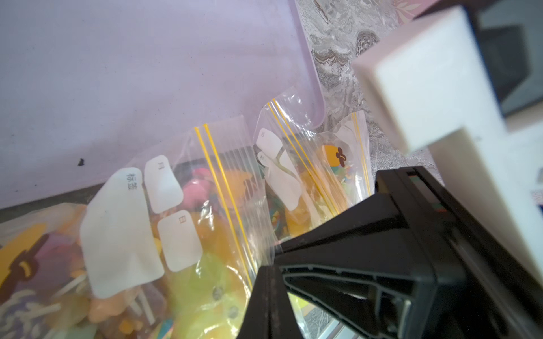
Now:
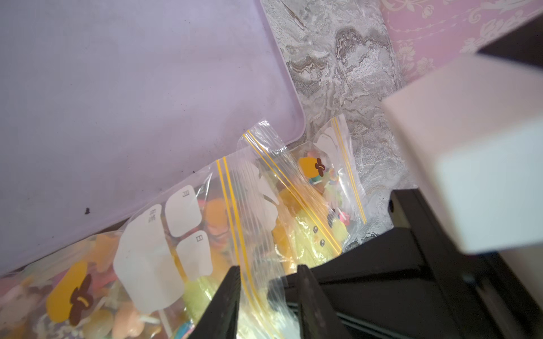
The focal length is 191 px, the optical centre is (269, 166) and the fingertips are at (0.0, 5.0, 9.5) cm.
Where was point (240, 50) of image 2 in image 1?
[265, 27]
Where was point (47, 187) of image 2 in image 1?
[38, 126]
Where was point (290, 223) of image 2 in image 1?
[309, 209]
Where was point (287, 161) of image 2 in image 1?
[310, 140]
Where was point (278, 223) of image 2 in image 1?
[297, 207]
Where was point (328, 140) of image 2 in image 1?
[348, 132]
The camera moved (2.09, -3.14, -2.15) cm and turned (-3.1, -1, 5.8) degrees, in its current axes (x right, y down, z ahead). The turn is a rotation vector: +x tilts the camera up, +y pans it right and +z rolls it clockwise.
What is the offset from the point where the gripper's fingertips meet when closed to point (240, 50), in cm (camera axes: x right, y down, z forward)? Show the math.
In image 1: (265, 27)
Lens distortion: small
With the camera's turn undone = (265, 27) rotated by (3.1, 1, -5.8) degrees = (253, 12)
Shift in y = 12 − 50 = -38 px
Pixels from centre = 12 − 166 = -154 px
Depth = (focal length × move down − pixels from centre × move ahead) / shift = (191 × (-3.14) − (-154) × (-2.15)) / (-38) = (-599.74 − 331.1) / (-38) = -930.84 / (-38) = 24.5 cm
Right of the camera ≈ -3.7 cm
Down from the camera ≈ -14.0 cm
From the fingertips = (right, down, depth) − fingertips = (-3.7, -14.0, 24.5) − (0.0, 5.0, 9.5) = (-3.7, -19.0, 15.0) cm
If I closed now, would that point be between the fingertips? no
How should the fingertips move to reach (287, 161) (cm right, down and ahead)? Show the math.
In image 1: (310, 140)
Lens distortion: small
With the camera's turn undone = (310, 140) rotated by (3.1, 1, -5.8) degrees = (310, 125)
Shift in y = 125 − 161 = -36 px
Pixels from centre = 125 − 166 = -41 px
Depth = (focal length × move down − pixels from centre × move ahead) / shift = (191 × (-3.14) − (-41) × (-2.15)) / (-36) = (-599.74 − 88.15) / (-36) = -687.89 / (-36) = 19.1 cm
Right of the camera = (x − centre x) × depth / focal length = (287 − 269) × 19.1 / 191 = 1.8 cm
Down from the camera = (y − centre y) × depth / focal length = (161 − 166) × 19.1 / 191 = -0.5 cm
From the fingertips = (right, down, depth) − fingertips = (1.8, -0.5, 19.1) − (0.0, 5.0, 9.5) = (1.8, -5.5, 9.6) cm
If I closed now, would that point be between the fingertips? no
